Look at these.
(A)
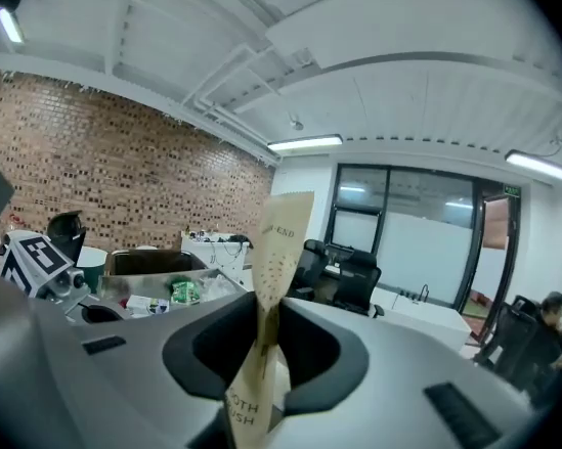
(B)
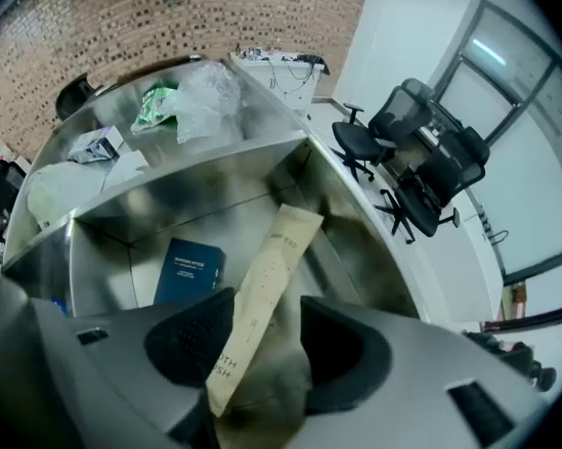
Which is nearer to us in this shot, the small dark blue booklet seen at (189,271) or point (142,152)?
small dark blue booklet seen at (189,271)
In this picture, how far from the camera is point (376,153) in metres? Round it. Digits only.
1.2
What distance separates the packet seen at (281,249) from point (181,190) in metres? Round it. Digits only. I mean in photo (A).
2.4
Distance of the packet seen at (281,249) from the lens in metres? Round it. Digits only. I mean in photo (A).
0.1
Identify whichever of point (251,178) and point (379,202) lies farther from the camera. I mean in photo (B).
point (379,202)
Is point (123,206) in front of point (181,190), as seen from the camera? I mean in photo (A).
yes
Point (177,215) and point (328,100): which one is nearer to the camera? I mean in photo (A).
point (328,100)
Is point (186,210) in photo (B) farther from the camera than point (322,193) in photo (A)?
no
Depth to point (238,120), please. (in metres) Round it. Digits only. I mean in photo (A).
1.9
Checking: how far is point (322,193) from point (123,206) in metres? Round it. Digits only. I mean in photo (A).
3.1
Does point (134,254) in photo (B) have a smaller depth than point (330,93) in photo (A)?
yes
